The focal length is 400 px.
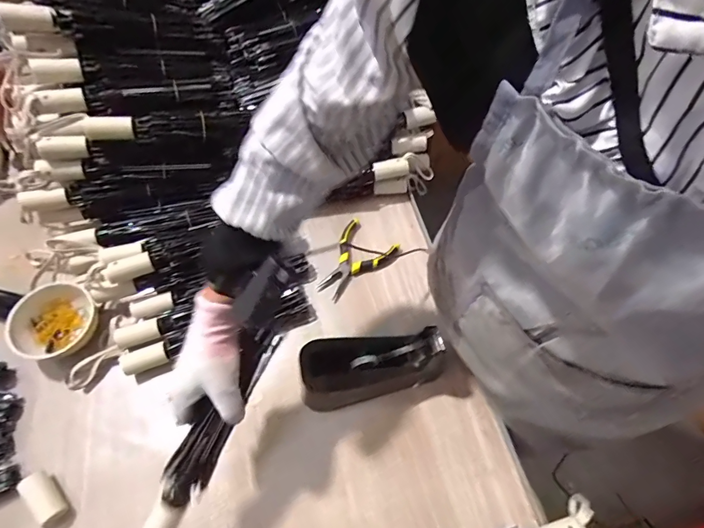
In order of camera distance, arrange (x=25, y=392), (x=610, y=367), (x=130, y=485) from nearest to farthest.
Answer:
(x=610, y=367) → (x=130, y=485) → (x=25, y=392)

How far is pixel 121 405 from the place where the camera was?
57.0 centimetres

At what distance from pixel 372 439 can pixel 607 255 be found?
1.521ft

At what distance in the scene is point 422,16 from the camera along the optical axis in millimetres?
209

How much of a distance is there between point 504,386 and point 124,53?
71.5 cm

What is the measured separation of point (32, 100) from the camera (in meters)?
0.57

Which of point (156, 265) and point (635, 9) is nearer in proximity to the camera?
point (635, 9)

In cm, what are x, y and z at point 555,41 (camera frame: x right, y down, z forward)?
(8.8, -9.7, 17.4)

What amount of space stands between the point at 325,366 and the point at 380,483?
186 millimetres

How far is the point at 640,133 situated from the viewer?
0.18m

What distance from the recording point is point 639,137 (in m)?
0.18

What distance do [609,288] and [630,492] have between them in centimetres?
134.2

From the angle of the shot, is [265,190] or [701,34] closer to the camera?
[701,34]

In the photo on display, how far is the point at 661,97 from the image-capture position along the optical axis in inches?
6.56

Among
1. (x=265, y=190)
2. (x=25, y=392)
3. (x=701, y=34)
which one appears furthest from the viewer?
(x=25, y=392)

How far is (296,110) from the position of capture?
32.3 centimetres

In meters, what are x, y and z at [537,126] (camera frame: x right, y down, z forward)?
(0.090, -0.067, 0.195)

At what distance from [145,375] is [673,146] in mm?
648

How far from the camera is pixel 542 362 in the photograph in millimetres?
345

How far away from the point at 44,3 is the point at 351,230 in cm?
56.4

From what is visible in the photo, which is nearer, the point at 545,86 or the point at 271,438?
the point at 545,86

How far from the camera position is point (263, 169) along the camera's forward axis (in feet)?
1.17

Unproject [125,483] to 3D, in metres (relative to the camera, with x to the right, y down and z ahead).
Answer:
(-0.302, 0.292, 0.533)
